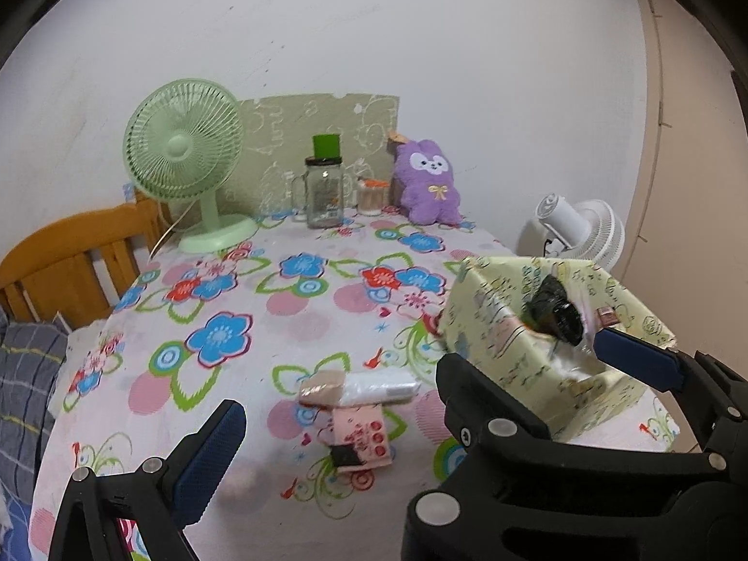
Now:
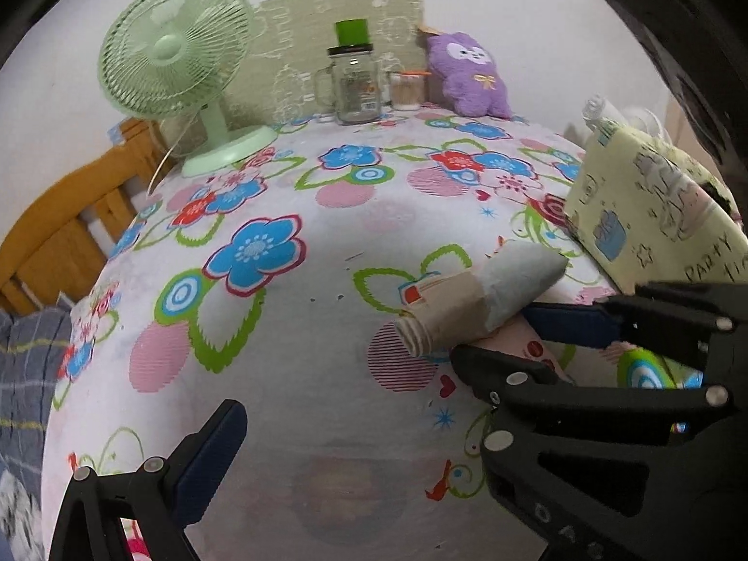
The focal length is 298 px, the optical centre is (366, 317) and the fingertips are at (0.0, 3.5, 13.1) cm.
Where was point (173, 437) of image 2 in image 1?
[154, 448]
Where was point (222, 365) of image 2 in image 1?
[189, 407]
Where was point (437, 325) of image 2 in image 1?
[312, 405]
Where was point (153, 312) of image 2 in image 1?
[148, 365]
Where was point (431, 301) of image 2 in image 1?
[313, 391]
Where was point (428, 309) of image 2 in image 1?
[310, 395]
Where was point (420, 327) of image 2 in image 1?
[302, 405]
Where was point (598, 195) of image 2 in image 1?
[456, 319]
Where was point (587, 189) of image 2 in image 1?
[451, 314]
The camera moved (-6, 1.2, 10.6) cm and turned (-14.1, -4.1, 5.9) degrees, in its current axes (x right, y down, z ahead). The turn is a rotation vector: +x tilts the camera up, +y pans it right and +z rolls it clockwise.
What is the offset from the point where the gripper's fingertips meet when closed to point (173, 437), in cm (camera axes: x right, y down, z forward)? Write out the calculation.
Same point in image 1: (154, 448)
Lens distortion: too large to triangulate
Depth by eye ≈ 12.3 cm
Right of the camera ≈ -10.2 cm
Down from the camera ≈ 6.3 cm
From the fingertips = (right, down, depth) − fingertips = (-10.2, 6.3, 12.3) − (0.0, 3.5, 13.1) = (-10.2, 2.8, -0.8) cm
Between the fingers? no
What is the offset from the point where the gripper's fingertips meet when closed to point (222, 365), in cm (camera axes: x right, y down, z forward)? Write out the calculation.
Same point in image 1: (189, 407)
Lens distortion: too large to triangulate
Depth by eye ≈ 14.9 cm
Right of the camera ≈ -7.9 cm
Down from the camera ≈ 2.6 cm
From the fingertips = (right, down, depth) − fingertips = (-7.9, 2.6, 14.9) − (0.0, 3.5, 13.1) = (-7.9, -0.9, 1.8) cm
Between the fingers? no
